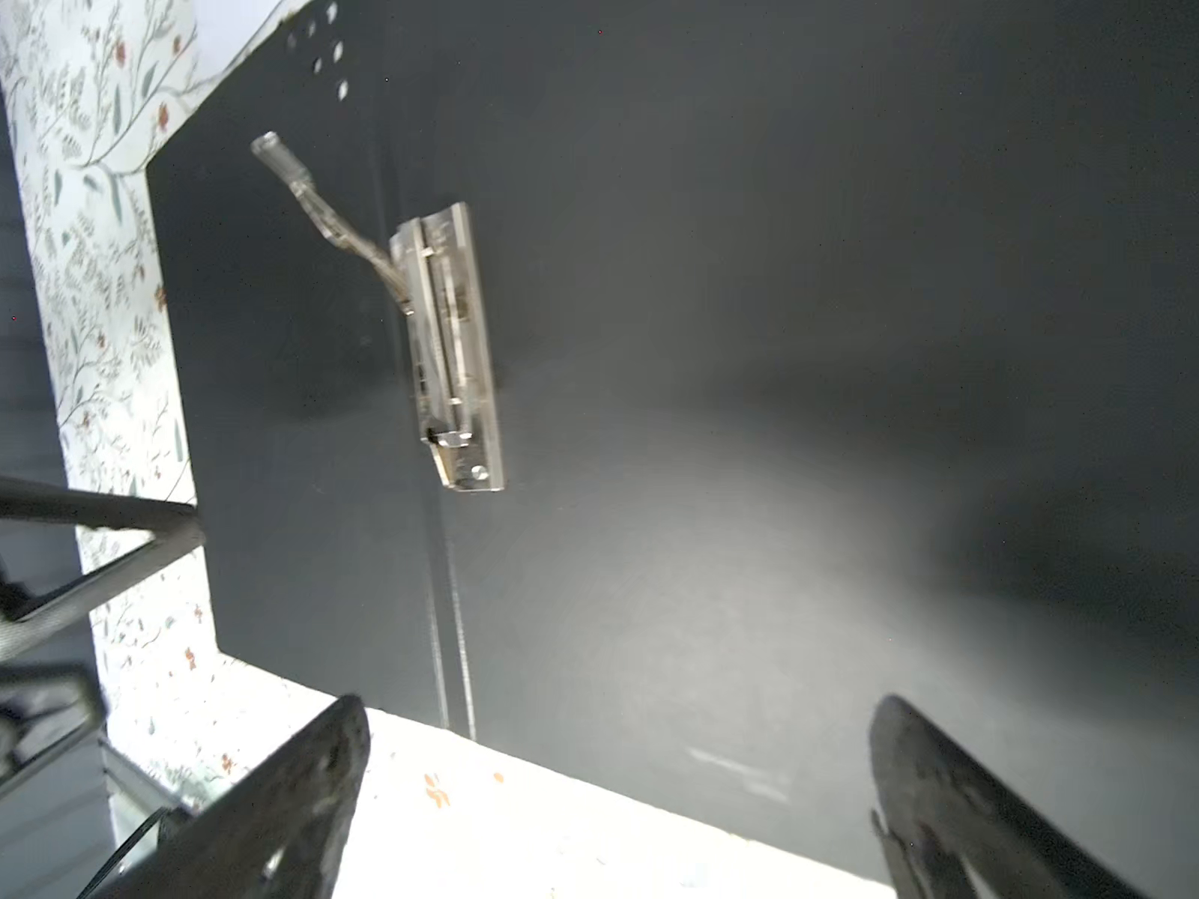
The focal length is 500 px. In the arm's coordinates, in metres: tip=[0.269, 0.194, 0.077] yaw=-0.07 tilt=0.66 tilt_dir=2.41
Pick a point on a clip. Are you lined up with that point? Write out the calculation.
Clip: at (449, 350)
Where the gripper would land if it went straight down: (735, 600)
Error right in the picture ≈ -0.115 m
Error up in the picture ≈ 0.074 m
Picture right, in the arm's axes = (cos(yaw), sin(yaw)) = (cos(-0.07), sin(-0.07)) = (0.998, -0.070)
Picture up, in the arm's axes = (-sin(yaw), cos(yaw)) = (0.070, 0.998)
Move = error right · picture right + error up · picture up = -0.115 · (0.998, -0.070) + 0.074 · (0.070, 0.998) = (-0.110, 0.082) m
Goal = tip + move = (0.269, 0.194) + (-0.110, 0.082) = (0.159, 0.276) m
Length of the move = √((-0.110)² + 0.082²) = 0.137 m
Lined up (within 0.02 m)? 0.137 ≥ 0.02, so no
